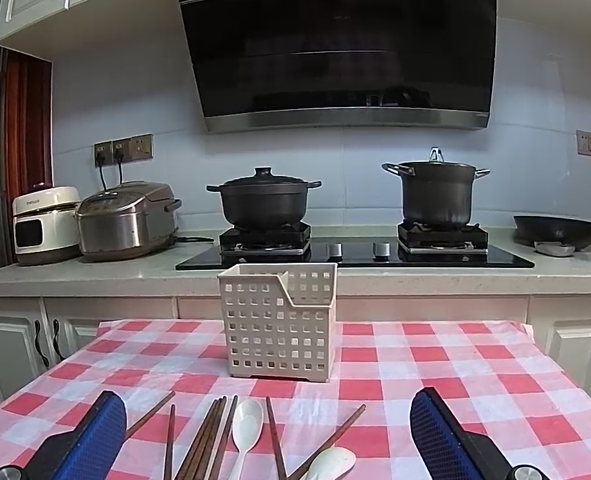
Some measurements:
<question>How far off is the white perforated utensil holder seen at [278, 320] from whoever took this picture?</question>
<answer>19.9 inches.</answer>
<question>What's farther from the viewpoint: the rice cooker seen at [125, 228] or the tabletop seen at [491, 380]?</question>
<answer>The rice cooker.</answer>
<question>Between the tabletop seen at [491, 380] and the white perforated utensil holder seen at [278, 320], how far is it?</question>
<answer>12.1 inches.</answer>
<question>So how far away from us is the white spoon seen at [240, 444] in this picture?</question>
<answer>14.4 inches.</answer>
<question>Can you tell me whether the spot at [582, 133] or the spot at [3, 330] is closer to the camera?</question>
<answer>The spot at [3, 330].</answer>
